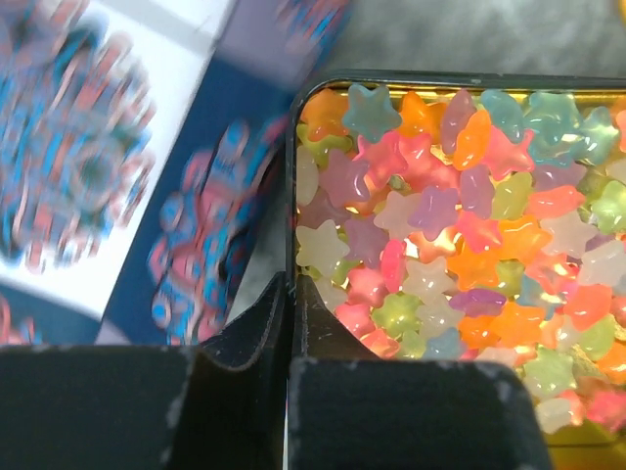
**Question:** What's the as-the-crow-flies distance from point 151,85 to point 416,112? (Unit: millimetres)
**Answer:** 95 mm

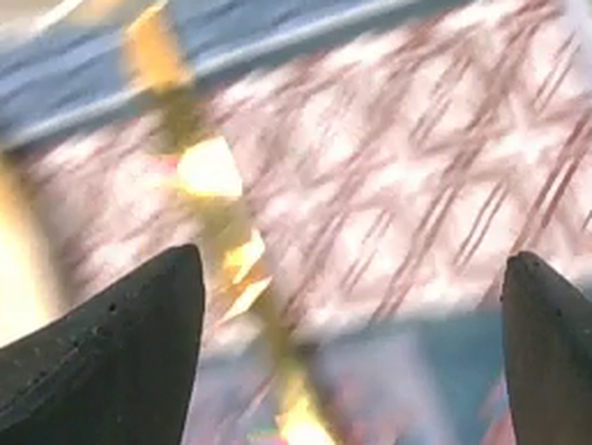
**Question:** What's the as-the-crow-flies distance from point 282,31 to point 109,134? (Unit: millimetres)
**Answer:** 75 mm

